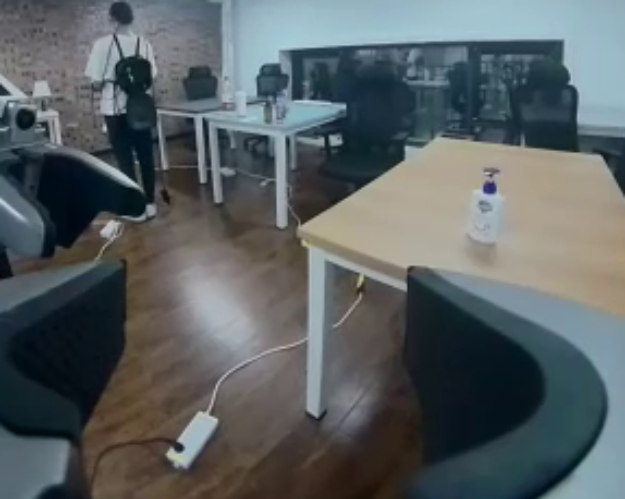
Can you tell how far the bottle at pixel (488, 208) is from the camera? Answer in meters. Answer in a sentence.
The range from the camera to the bottle at pixel (488, 208) is 0.669 m.
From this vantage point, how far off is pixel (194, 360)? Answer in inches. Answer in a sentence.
In this image, the depth of pixel (194, 360) is roughly 50.5 in.
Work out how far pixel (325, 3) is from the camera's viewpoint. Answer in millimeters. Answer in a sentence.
Relative to the camera, pixel (325, 3) sits at a depth of 2950 mm.
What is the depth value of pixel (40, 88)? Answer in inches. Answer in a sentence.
Seen from the camera, pixel (40, 88) lies at a depth of 93.9 in.
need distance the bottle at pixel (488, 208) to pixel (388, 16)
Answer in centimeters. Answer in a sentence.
A straight line from the bottle at pixel (488, 208) to pixel (388, 16) would be 302.1 cm long.
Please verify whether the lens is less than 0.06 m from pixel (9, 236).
no
